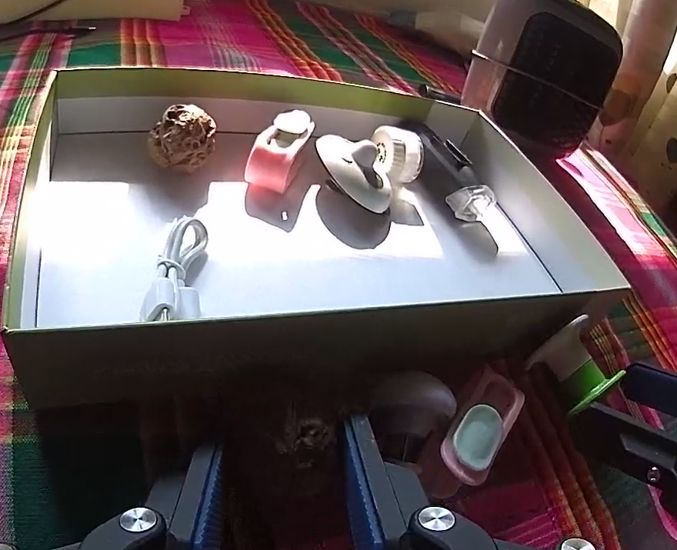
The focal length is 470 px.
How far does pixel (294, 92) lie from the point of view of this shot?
8.9 inches

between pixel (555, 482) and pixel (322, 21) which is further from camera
Pixel (322, 21)

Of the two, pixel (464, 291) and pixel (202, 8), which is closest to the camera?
Pixel (464, 291)

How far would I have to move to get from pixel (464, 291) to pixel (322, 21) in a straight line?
15.2 inches

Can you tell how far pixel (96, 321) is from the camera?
5.2 inches

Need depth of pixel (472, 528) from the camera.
2.9 inches

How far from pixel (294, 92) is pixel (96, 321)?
5.9 inches

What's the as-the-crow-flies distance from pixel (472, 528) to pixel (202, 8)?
18.3 inches

